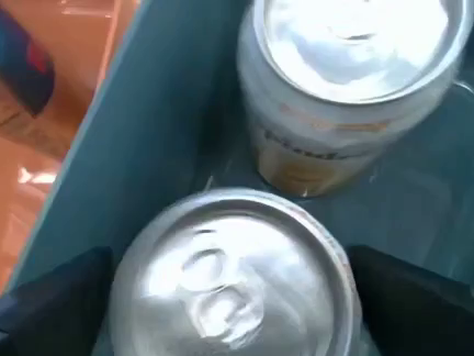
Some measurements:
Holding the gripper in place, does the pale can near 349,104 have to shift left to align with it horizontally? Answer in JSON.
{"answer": true}

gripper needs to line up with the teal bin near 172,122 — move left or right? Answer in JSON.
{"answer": "left"}

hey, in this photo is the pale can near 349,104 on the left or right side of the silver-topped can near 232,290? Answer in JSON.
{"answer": "right"}

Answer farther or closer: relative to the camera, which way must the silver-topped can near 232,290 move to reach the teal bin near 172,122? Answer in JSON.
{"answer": "farther"}

